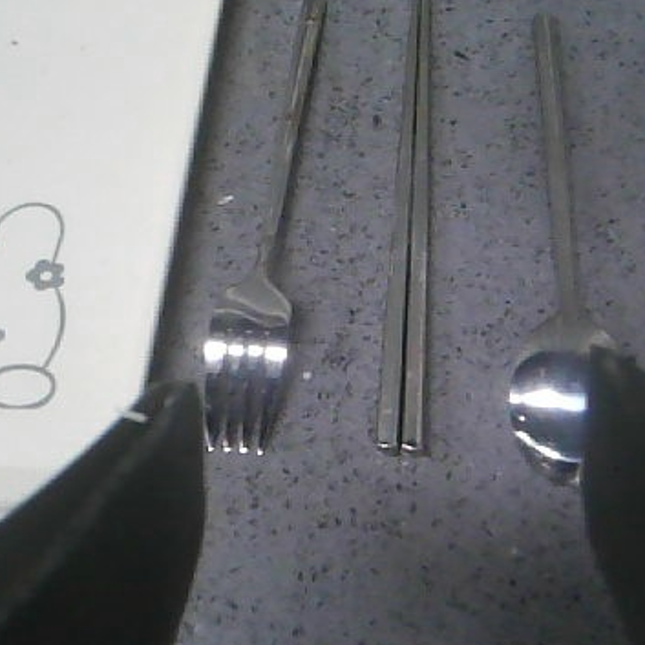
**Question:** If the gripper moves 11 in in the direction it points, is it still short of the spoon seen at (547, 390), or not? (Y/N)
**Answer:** N

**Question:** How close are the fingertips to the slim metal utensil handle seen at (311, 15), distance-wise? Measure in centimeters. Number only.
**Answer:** 26.4

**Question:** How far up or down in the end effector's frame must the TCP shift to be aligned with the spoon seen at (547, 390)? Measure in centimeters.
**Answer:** down: 7.9

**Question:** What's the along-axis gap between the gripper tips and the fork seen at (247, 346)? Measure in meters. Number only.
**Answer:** 0.147

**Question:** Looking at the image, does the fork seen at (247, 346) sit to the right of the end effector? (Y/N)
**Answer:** N

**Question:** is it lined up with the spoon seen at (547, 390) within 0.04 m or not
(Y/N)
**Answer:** N

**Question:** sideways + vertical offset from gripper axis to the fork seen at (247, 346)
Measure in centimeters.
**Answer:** left: 4.6; down: 7.1

